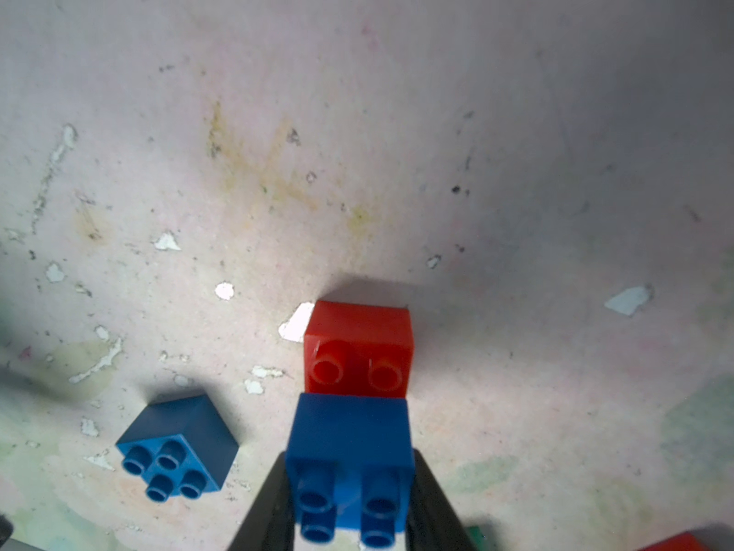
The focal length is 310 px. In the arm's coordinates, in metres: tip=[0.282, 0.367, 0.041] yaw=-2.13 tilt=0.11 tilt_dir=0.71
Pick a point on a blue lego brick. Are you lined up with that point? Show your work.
Blue lego brick: at (350, 453)
Spot straight below the gripper: (343, 460)
Error right in the image ≈ 0.003 m
Error up in the image ≈ 0.018 m
Image right, in the arm's axes = (cos(yaw), sin(yaw)) = (cos(-2.13), sin(-2.13)) = (-0.531, -0.848)
Image up, in the arm's axes = (-sin(yaw), cos(yaw)) = (0.848, -0.531)
Move = error right * image right + error up * image up = 0.003 * (-0.531, -0.848) + 0.018 * (0.848, -0.531) = (0.014, -0.012) m
Target = tip + move = (0.282, 0.367) + (0.014, -0.012) = (0.296, 0.355) m
Length of the move = sqrt(0.014^2 + (-0.012)^2) = 0.018 m
Lined up (within 0.02 m)? 0.018 < 0.02, so yes
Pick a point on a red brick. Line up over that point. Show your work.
Red brick: at (359, 348)
Spot straight below the gripper: (343, 460)
Error right in the image ≈ 0.003 m
Error up in the image ≈ 0.034 m
Image right, in the arm's axes = (cos(yaw), sin(yaw)) = (cos(-2.13), sin(-2.13)) = (-0.531, -0.848)
Image up, in the arm's axes = (-sin(yaw), cos(yaw)) = (0.848, -0.531)
Move = error right * image right + error up * image up = 0.003 * (-0.531, -0.848) + 0.034 * (0.848, -0.531) = (0.027, -0.021) m
Target = tip + move = (0.282, 0.367) + (0.027, -0.021) = (0.309, 0.346) m
Length of the move = sqrt(0.027^2 + (-0.021)^2) = 0.034 m
Lined up already (within 0.02 m)? 0.034 >= 0.02, so no
